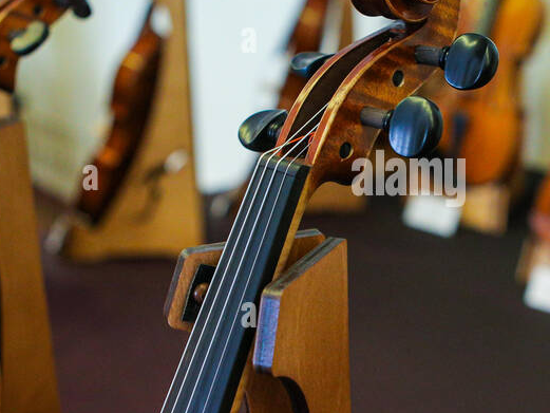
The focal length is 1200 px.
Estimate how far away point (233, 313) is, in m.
0.45
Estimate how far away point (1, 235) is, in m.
0.62
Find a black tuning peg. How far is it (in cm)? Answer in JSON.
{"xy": [463, 60], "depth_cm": 44.9}
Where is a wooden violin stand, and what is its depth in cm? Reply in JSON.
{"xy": [20, 359], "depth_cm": 63.3}
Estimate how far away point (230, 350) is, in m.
0.45
